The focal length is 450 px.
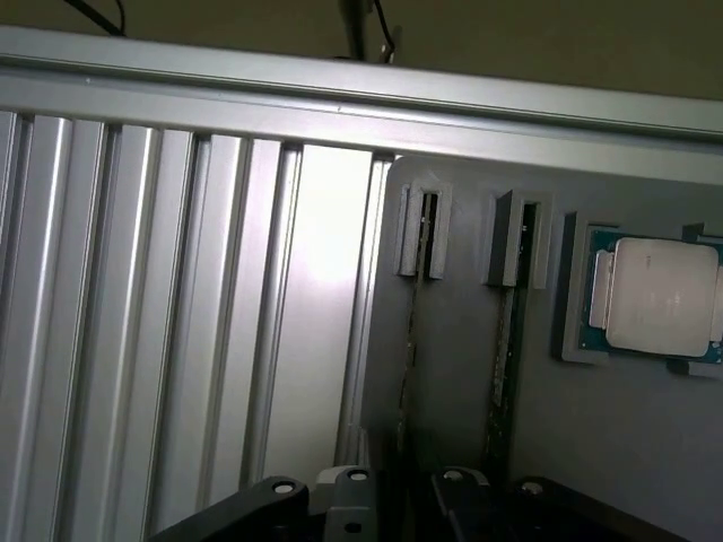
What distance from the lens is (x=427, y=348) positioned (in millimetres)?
179

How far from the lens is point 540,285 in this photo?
157mm

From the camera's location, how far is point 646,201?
0.177 metres

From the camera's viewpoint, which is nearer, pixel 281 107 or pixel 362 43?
pixel 281 107

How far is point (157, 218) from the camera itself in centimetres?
19.1

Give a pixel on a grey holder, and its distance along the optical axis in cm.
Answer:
(451, 379), 17.8 cm

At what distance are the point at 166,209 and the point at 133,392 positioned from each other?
8.0 cm

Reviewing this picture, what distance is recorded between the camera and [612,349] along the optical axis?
16.9cm

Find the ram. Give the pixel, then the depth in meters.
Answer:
(408, 339), 0.177 meters

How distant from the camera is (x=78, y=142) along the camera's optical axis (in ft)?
0.628

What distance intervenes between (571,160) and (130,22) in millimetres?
1152

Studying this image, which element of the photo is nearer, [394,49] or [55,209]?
[55,209]

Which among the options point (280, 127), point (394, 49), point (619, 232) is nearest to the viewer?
point (619, 232)

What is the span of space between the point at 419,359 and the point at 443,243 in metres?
0.050

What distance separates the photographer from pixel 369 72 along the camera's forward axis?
0.616 feet

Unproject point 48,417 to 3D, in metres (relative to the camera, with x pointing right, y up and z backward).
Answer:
(-0.136, -0.061, -0.191)

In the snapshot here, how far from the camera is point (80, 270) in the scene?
19.1cm

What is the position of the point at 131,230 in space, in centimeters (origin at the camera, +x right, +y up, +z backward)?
(-9.9, 2.0, -19.1)

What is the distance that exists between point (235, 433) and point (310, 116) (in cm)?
13.8
